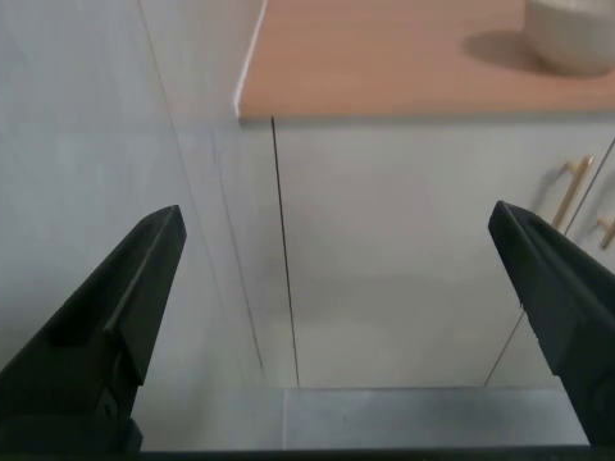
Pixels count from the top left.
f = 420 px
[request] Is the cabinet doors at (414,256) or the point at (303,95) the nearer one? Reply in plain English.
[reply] The point at (303,95) is closer to the camera.
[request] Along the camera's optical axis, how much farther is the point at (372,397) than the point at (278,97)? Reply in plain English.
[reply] It's 51.6 cm deeper.
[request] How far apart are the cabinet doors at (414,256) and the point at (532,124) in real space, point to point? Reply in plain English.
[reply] Looks like 20.4 cm.
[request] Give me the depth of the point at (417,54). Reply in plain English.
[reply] Looks like 46.8 cm.
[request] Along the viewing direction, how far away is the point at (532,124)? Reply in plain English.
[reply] About 41.7 cm.
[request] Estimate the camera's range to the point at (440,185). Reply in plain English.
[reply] About 46.2 cm.
